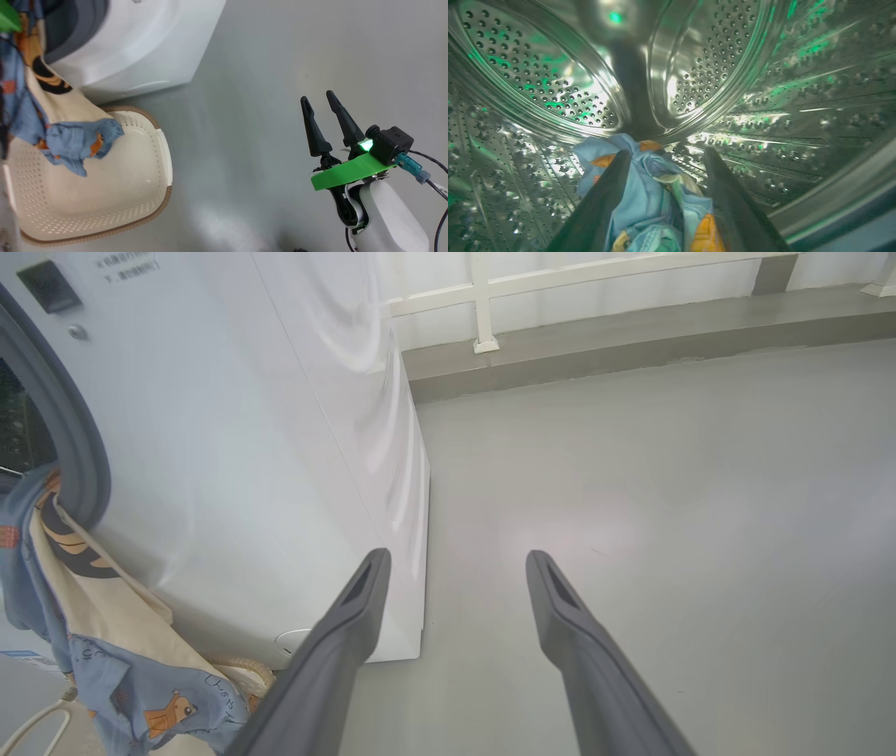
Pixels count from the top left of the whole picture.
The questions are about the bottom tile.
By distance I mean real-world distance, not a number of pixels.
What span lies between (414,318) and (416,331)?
0.04 meters

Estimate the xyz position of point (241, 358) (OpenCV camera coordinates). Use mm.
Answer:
(-111, -93, 182)

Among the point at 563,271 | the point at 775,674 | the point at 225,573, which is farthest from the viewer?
the point at 563,271

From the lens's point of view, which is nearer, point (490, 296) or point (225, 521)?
point (225, 521)

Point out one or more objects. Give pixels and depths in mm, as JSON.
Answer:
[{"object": "hanging clothes", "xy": [105, 645], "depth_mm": 312}, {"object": "white railing", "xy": [482, 302], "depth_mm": 991}]

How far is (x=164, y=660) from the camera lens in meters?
0.33

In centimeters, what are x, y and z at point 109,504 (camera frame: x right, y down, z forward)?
(-28.7, -2.3, 28.3)

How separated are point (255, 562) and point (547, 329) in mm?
1163

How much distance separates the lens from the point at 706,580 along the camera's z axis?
49.6 centimetres

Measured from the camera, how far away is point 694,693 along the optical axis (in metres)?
0.40

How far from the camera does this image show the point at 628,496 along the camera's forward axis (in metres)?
0.64

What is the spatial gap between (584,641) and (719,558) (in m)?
0.59

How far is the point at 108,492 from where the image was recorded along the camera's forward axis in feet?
0.89

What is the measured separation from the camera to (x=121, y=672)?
309 millimetres

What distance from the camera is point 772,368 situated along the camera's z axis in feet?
2.77

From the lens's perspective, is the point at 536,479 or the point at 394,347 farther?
the point at 536,479

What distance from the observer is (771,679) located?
1.294 ft

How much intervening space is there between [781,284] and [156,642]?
1753 millimetres
